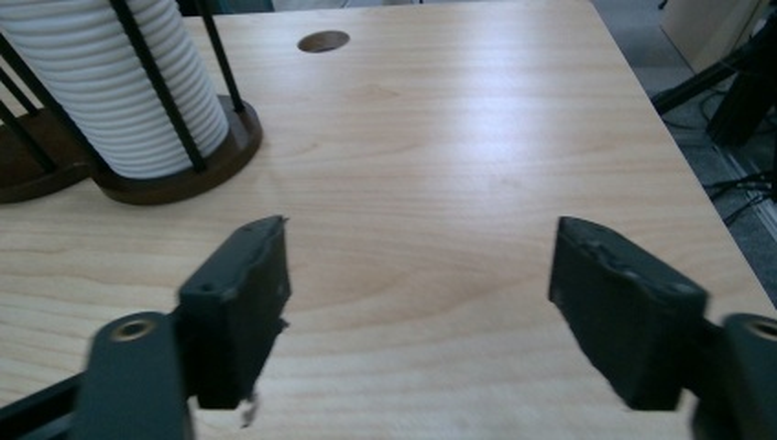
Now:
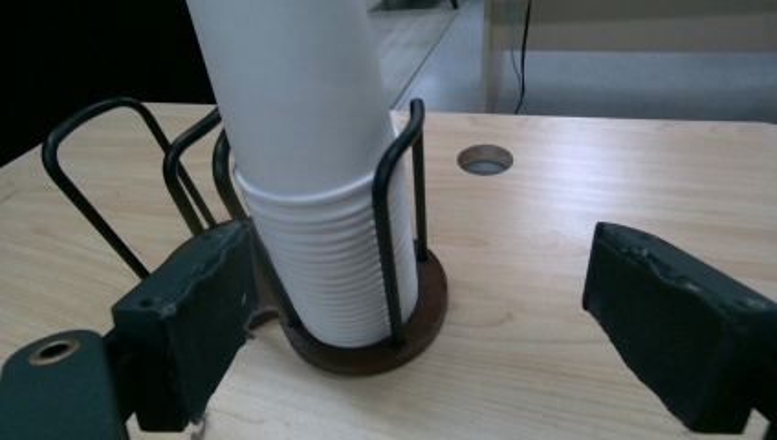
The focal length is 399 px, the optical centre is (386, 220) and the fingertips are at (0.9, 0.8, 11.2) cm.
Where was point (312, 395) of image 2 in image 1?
[116, 225]
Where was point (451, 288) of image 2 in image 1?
[266, 134]
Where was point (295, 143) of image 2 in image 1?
out of view
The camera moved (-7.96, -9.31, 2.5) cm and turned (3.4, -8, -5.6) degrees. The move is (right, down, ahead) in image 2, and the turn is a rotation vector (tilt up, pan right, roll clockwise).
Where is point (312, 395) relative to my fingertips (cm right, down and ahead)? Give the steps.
Match in image 1: (116, 225)
Lens distortion: small
Corrected for the turn = (116, 225) rotated by (-3.4, 8, 5.6) degrees = (190, 226)
Shift in y = 226 - 395 = -169 px
Pixels from centre = 226 - 220 = 6 px
Depth = (focal length * move down - pixels from centre * move ahead) / shift = (399 * (-9.31) - 6 * 2.5) / (-169) = (-3714.69 - 15) / (-169) = -3729.69 / (-169) = 22.1 cm
Right of the camera = (x - centre x) * depth / focal length = (312 - 386) * 22.1 / 399 = -4.1 cm
Down from the camera = (y - centre y) * depth / focal length = (395 - 220) * 22.1 / 399 = 9.7 cm
From the fingertips = (right, down, depth) - fingertips = (-4.1, 9.7, 22.1) - (0.9, 0.8, 11.2) = (-5.0, 8.9, 10.9) cm
Would closing now pinch that exact spot? no
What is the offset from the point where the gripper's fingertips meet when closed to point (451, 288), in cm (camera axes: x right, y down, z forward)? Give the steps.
Match in image 1: (266, 134)
Lens distortion: small
Corrected for the turn = (266, 134) rotated by (-3.4, 8, 5.6) degrees = (333, 153)
Shift in y = 153 - 288 = -135 px
Pixels from centre = 153 - 220 = -67 px
Depth = (focal length * move down - pixels from centre * move ahead) / shift = (399 * (-9.31) - (-67) * 2.5) / (-135) = (-3714.69 - (-167.5)) / (-135) = -3547.19 / (-135) = 26.3 cm
Right of the camera = (x - centre x) * depth / focal length = (451 - 386) * 26.3 / 399 = 4.3 cm
Down from the camera = (y - centre y) * depth / focal length = (288 - 220) * 26.3 / 399 = 4.5 cm
From the fingertips = (right, down, depth) - fingertips = (4.3, 4.5, 26.3) - (0.9, 0.8, 11.2) = (3.4, 3.7, 15.1) cm
Would closing now pinch that exact spot? no
